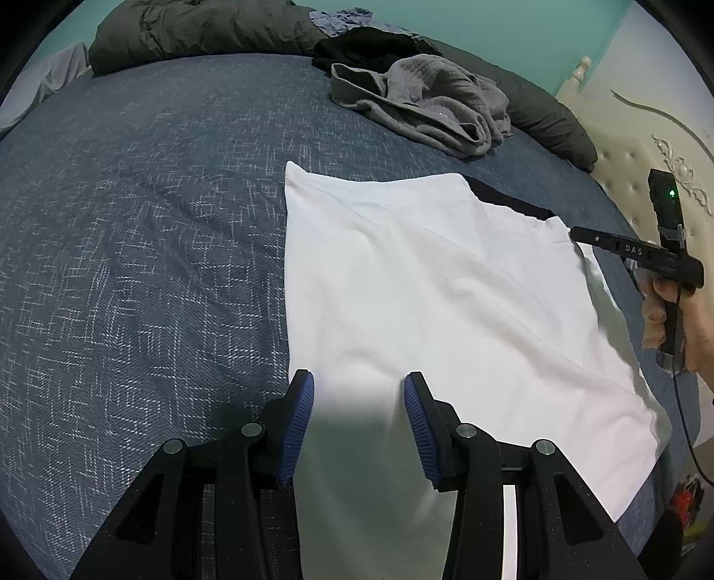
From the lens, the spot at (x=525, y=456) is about 6.6 centimeters away.
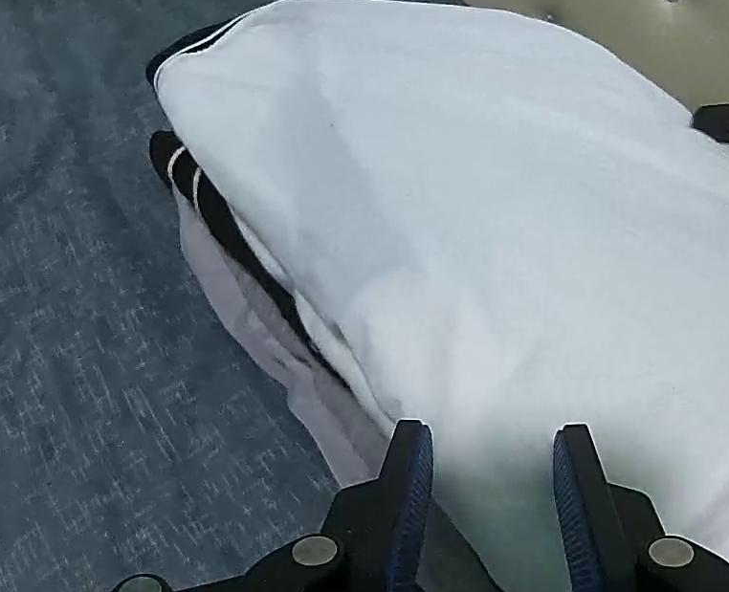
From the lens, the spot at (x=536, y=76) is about 22.9 centimeters away.
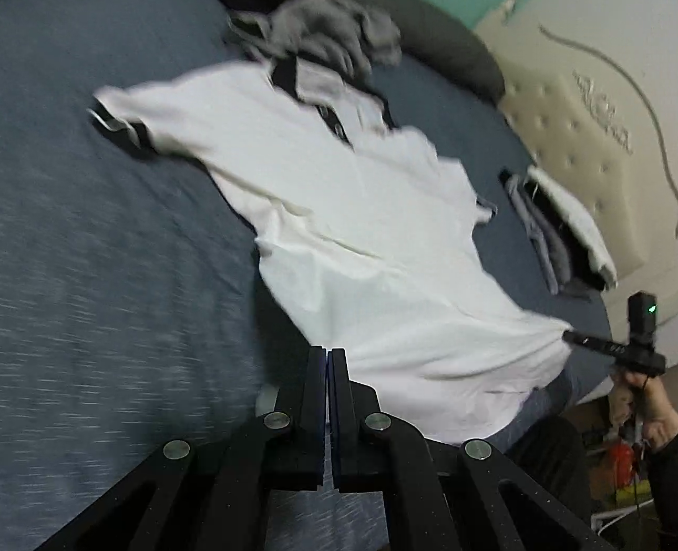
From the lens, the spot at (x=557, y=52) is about 84.1 centimeters away.
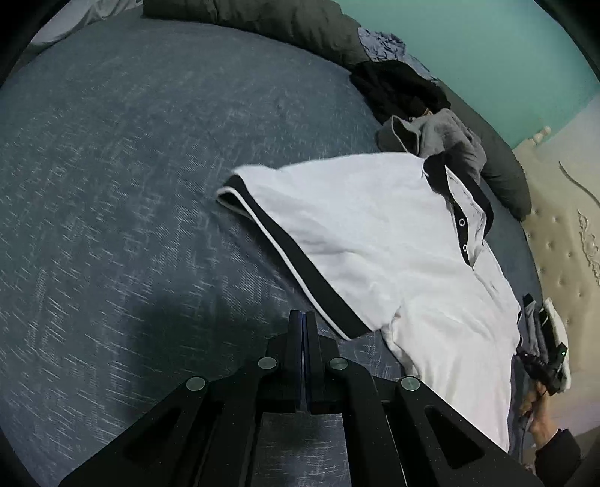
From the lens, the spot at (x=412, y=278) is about 20.8 centimeters away.
